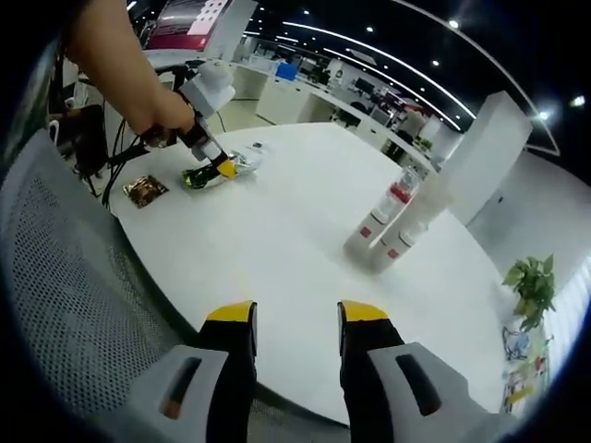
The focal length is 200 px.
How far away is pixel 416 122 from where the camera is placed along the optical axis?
310.0cm

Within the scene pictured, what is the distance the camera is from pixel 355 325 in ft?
0.265

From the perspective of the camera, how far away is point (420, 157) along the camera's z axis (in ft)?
7.474

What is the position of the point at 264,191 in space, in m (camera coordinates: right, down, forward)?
(-0.060, -0.049, 0.349)

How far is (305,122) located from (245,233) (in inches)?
112.64

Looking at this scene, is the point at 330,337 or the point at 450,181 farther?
the point at 450,181

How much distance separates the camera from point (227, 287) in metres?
0.202

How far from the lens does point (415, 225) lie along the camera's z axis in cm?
26.1

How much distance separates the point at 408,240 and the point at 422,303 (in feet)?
0.518

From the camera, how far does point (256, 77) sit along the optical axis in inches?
115.76

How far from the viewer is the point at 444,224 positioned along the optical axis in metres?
0.684

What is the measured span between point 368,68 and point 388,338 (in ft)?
20.449

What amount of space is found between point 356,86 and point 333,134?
4.916 metres

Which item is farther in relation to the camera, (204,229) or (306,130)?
(306,130)

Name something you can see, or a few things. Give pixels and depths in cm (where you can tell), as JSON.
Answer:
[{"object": "potted plant", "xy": [527, 280]}, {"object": "brown sachet", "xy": [145, 192], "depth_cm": 23.3}]

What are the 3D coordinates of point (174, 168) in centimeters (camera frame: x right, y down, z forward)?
(-22.4, -9.1, 29.7)

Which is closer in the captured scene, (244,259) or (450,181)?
(244,259)

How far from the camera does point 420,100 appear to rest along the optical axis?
3.962 metres
